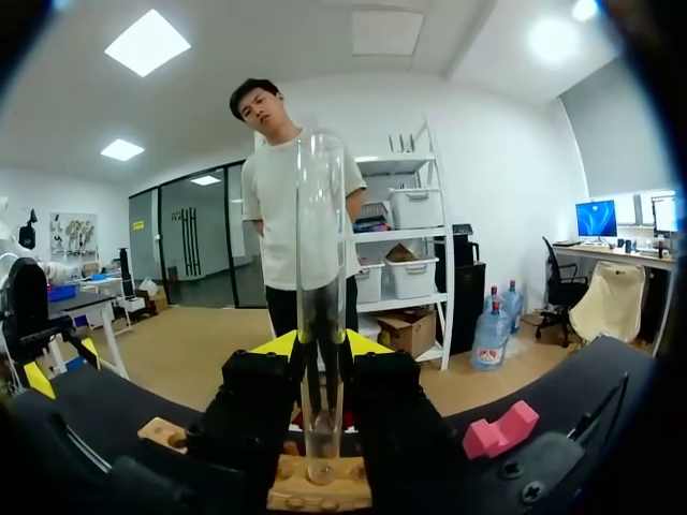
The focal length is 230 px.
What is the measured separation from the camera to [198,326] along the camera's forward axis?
243.8 cm

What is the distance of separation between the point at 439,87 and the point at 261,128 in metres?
1.914

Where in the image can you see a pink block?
[499, 432]

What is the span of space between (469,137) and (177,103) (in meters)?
3.347

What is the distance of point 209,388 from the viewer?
1.250m

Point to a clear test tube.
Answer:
(320, 269)

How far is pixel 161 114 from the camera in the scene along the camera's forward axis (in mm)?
2043

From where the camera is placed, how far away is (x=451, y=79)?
154.2 cm

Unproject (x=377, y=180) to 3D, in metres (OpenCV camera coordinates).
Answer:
(0.384, -0.556, 1.732)

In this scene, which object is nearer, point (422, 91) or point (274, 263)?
point (274, 263)

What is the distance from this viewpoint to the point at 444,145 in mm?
1642

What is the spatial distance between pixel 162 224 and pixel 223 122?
218.8cm

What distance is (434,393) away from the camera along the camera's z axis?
1065mm

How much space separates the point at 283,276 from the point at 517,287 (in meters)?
2.203

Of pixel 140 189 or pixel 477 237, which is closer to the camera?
pixel 477 237

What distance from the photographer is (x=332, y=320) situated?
0.304ft

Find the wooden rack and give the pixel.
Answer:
(312, 488)

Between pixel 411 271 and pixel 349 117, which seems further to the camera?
pixel 349 117

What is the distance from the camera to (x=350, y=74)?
167.9cm

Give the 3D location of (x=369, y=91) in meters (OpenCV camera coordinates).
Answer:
(0.370, -1.448, 1.680)
